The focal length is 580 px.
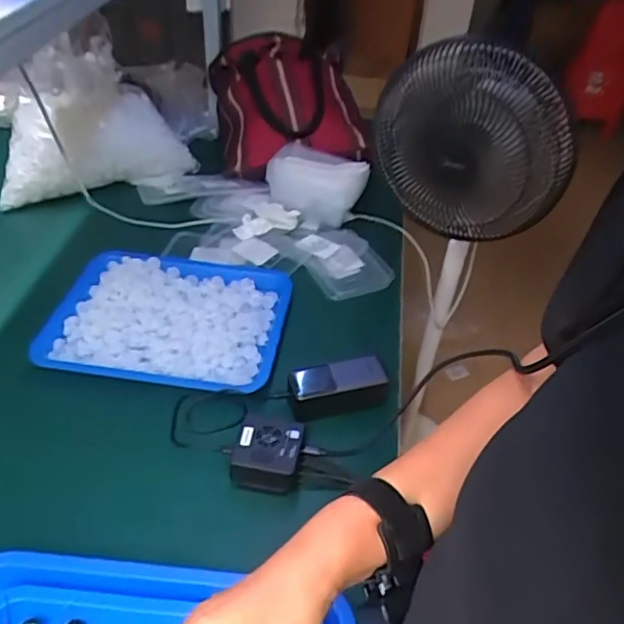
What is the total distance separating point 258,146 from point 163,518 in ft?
2.119

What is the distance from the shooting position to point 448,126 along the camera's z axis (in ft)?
2.772

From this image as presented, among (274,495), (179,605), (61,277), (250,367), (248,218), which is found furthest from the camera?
(248,218)

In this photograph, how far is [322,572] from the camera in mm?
345

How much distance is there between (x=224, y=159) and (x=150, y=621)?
85.7cm

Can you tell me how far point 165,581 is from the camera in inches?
22.68

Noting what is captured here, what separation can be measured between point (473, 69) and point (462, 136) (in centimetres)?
9.1

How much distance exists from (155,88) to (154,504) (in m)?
0.846

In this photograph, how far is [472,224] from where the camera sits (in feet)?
2.898

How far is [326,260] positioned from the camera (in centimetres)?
99.0

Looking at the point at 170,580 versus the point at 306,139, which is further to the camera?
the point at 306,139

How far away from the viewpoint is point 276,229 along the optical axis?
101.0cm

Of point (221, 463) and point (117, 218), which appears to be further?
point (117, 218)

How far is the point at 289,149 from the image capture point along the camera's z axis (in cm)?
102.7

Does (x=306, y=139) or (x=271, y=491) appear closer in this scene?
(x=271, y=491)

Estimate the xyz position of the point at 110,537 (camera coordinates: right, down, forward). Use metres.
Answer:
(-0.240, 0.268, 0.697)

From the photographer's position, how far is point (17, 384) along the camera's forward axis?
0.739 metres

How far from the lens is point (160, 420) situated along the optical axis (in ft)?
2.421

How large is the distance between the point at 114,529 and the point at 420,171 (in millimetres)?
648

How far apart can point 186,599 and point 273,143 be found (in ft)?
2.480

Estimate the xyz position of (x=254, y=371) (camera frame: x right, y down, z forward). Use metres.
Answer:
(-0.080, 0.083, 0.808)

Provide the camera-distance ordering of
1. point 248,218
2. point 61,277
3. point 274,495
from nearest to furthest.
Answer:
1. point 274,495
2. point 61,277
3. point 248,218

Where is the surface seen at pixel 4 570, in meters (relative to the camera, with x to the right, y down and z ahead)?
(-0.303, 0.255, 0.576)
